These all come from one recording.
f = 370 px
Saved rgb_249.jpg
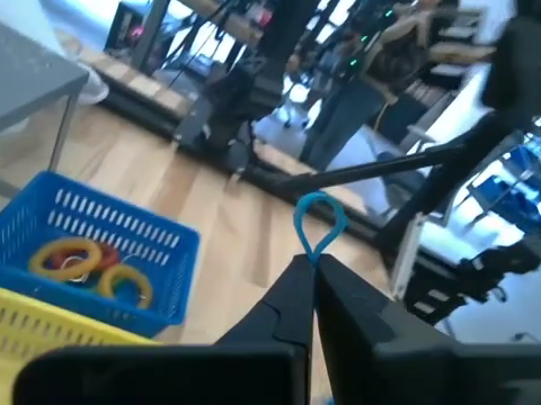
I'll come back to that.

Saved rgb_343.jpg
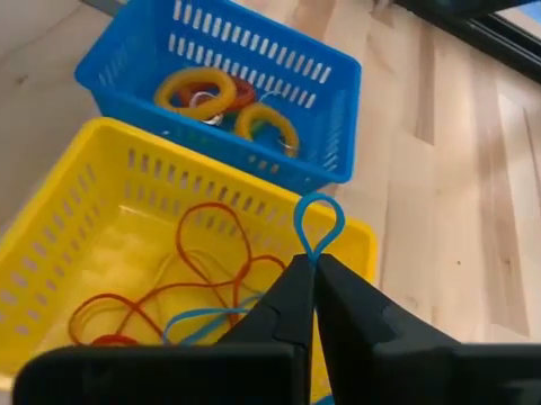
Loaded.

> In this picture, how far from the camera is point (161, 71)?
That's 10.6 inches.
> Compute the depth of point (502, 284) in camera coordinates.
It's about 11.2 inches away.
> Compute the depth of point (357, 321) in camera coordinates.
Estimated at 2.6 inches.
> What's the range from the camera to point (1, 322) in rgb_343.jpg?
About 5.5 inches.
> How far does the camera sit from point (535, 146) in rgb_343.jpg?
I'd say 15.8 inches.
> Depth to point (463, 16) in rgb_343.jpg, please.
I'd estimate 17.6 inches.
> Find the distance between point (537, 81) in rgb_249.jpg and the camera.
I'd say 8.6 inches.
